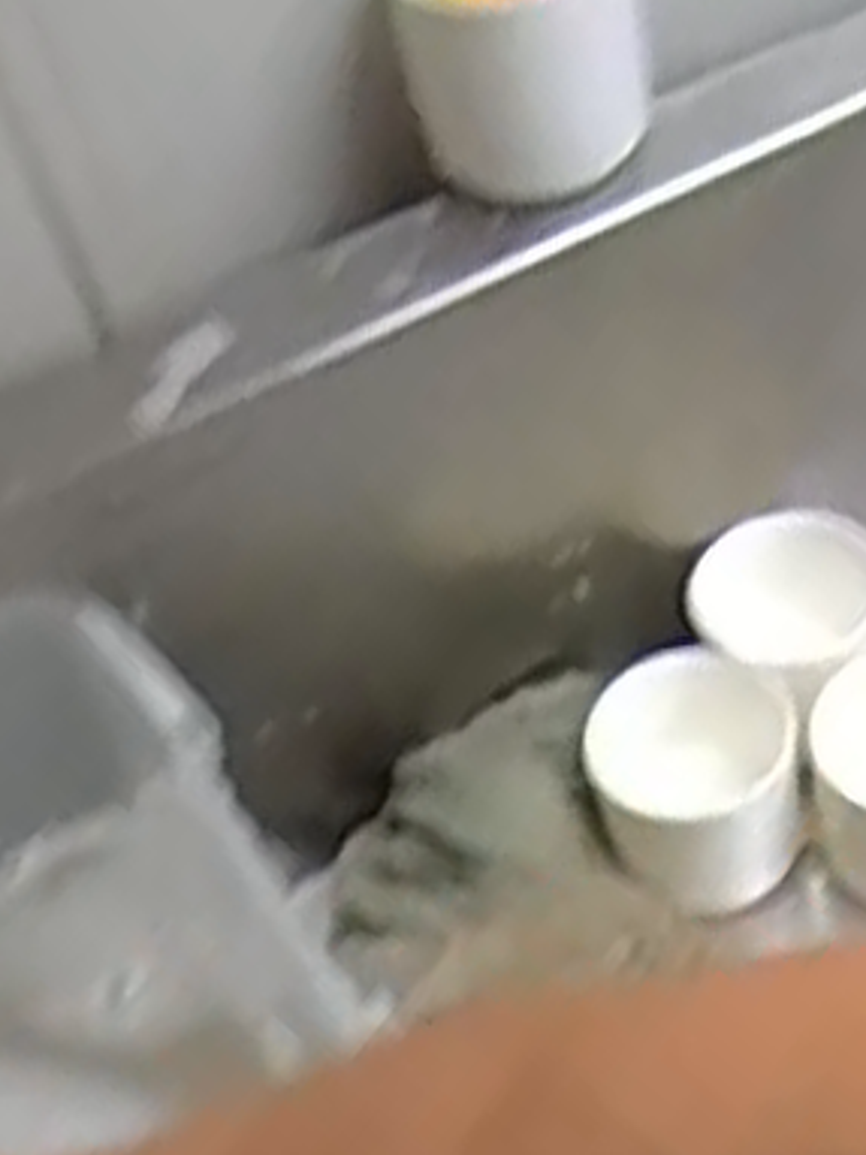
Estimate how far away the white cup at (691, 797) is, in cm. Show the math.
Endpoints: (691, 645), (691, 916)
Real size ≈ 9.0 cm
Size in the image = 916 - 645 = 271 px
Focal length ≈ 2070 px
Distance from the camera = focal length * real size / size in the image = 2070 * 9.0 / 271 = 68.7 cm
